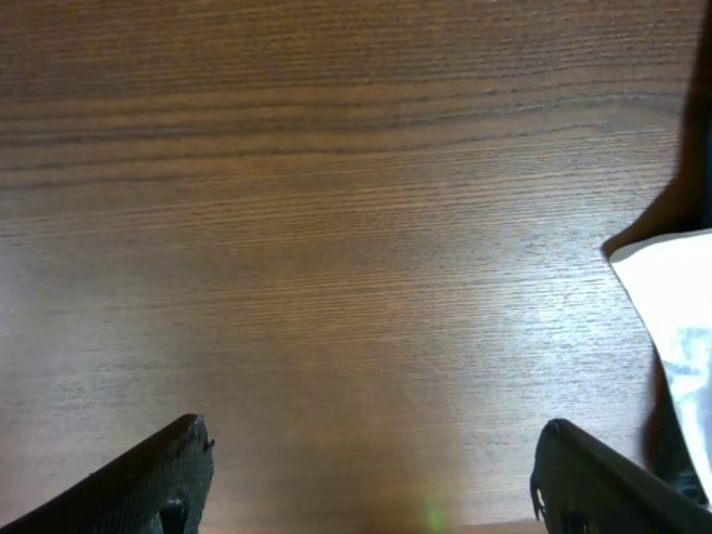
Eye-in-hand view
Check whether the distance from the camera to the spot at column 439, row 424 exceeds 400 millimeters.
No
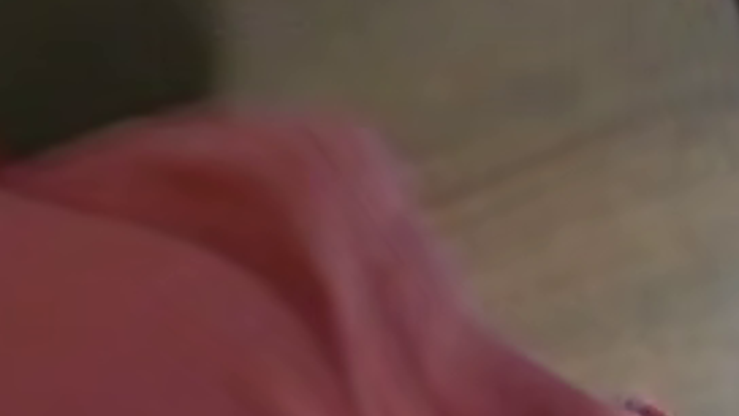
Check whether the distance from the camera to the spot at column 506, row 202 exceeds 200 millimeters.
Yes
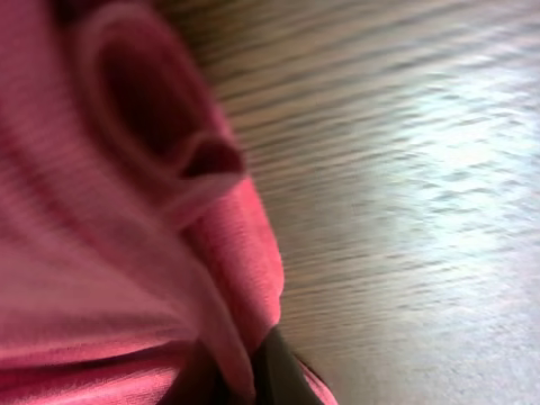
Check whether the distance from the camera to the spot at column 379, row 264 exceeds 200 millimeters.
No
